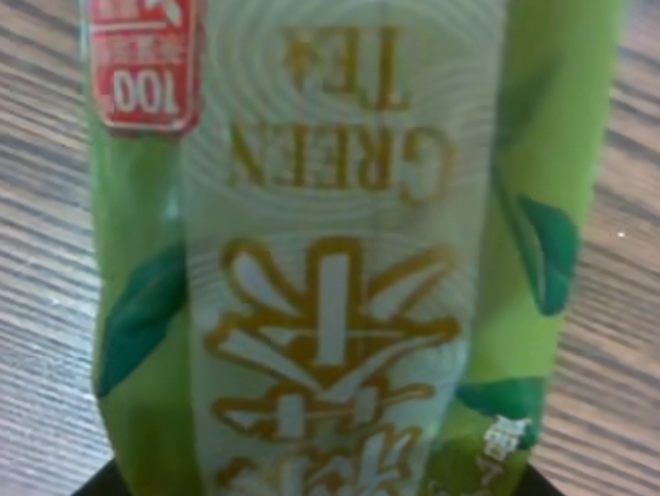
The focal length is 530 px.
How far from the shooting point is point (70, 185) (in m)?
0.101

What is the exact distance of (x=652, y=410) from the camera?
0.121 m

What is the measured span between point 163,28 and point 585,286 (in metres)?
0.094

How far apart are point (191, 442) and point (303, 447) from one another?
0.014m

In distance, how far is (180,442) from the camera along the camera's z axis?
6.4cm

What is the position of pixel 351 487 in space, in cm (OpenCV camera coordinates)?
(0.3, 2.9, 6.6)

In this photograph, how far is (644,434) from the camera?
4.87 inches

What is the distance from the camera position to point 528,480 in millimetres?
65

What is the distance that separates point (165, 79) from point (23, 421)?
11.0 centimetres

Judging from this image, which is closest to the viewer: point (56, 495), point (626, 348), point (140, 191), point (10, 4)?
point (140, 191)

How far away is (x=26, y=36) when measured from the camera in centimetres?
9.0

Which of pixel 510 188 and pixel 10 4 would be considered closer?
pixel 510 188

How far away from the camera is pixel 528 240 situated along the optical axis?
6.3cm

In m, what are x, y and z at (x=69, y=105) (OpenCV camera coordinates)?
(-0.048, -0.026, 0.095)

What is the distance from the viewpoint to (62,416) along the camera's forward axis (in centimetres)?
12.5

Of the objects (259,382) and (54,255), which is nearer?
(259,382)

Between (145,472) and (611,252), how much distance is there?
3.62 inches

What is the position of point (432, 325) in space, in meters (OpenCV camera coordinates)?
(0.012, 0.009, 0.060)

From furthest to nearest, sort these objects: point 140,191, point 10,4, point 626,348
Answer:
point 626,348 → point 10,4 → point 140,191

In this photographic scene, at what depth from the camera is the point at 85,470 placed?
13.2cm

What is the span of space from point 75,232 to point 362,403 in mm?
73

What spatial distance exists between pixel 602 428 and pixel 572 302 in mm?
35

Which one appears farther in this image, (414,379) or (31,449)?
(31,449)
